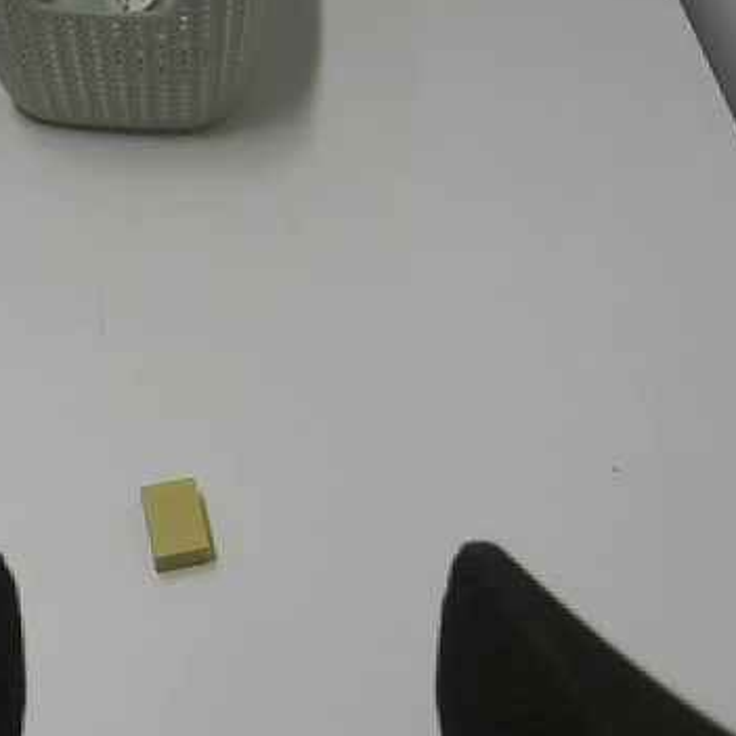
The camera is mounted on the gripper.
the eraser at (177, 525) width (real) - 2.3 cm
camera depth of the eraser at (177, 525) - 37.5 cm
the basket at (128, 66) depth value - 48.8 cm
